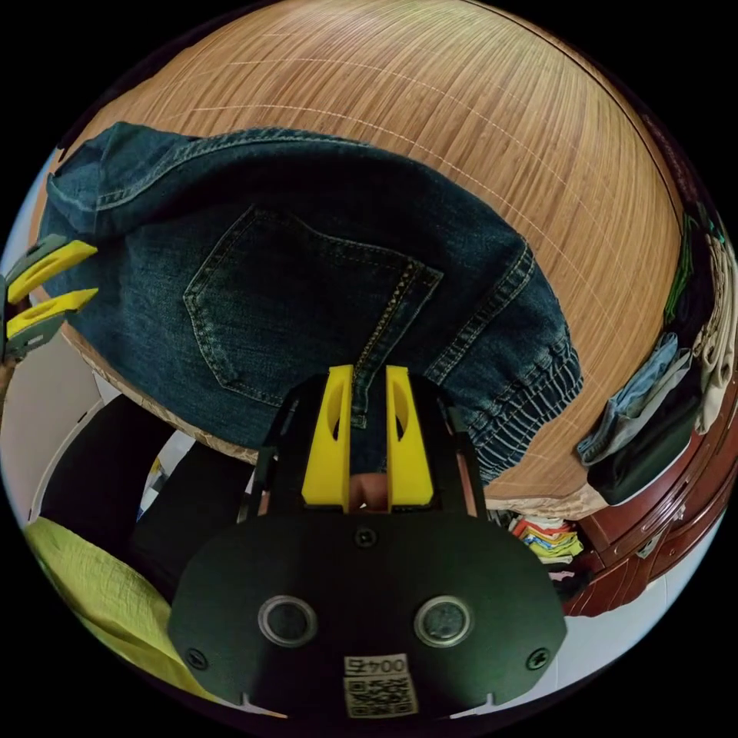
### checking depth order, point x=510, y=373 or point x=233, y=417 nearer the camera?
point x=510, y=373

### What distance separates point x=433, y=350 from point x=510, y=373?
about 5.4 centimeters

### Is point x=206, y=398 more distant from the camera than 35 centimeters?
nope

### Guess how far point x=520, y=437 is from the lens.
about 13.8 centimeters

